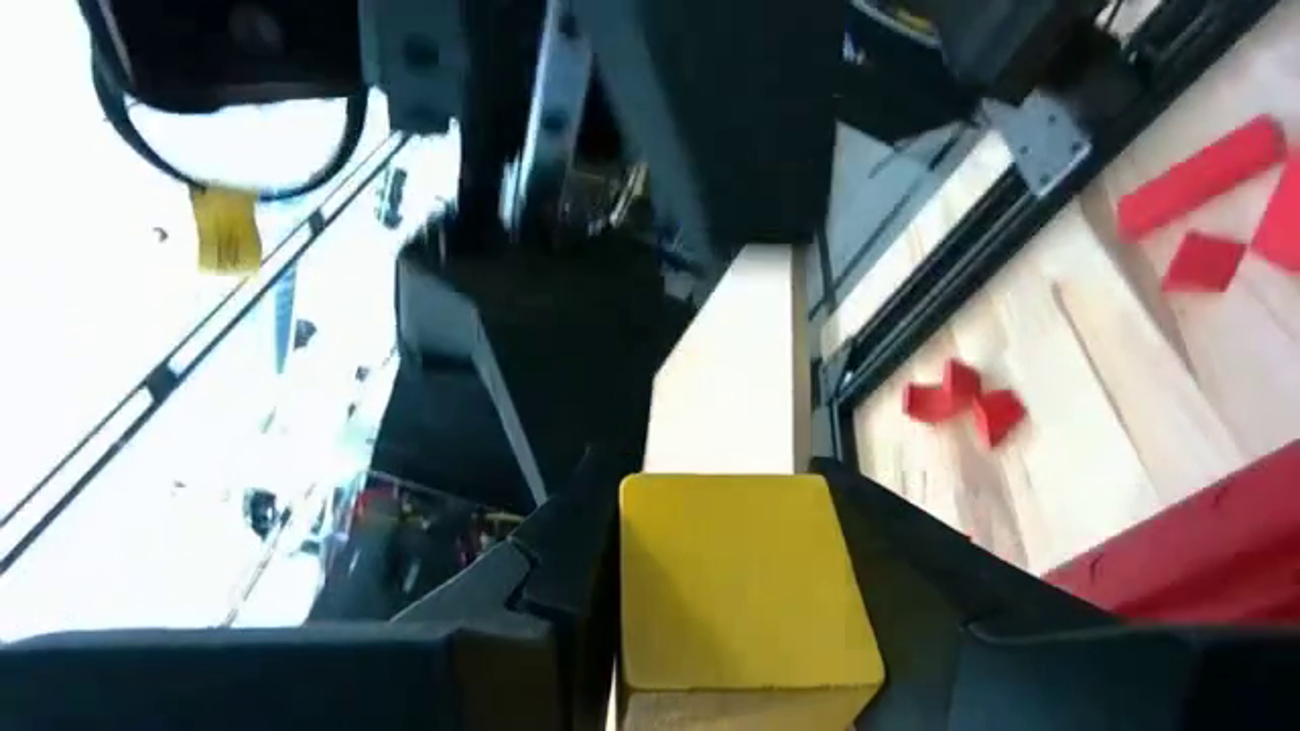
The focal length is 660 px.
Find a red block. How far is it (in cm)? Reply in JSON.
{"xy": [1207, 260], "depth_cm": 38.7}
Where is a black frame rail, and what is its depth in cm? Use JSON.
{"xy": [1166, 49], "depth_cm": 46.4}
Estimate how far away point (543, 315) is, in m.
0.135
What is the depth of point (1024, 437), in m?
0.472
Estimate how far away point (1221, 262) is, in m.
0.380
